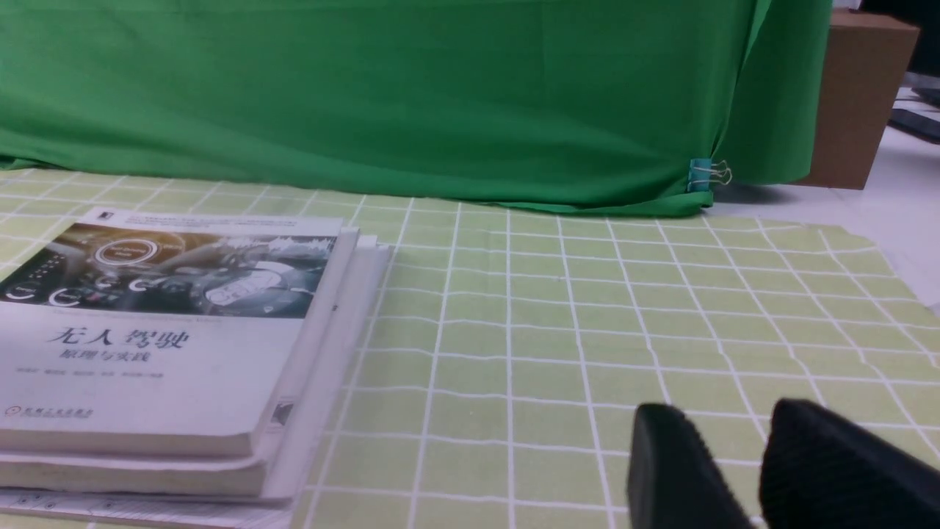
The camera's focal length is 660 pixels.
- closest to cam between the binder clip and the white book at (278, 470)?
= white book
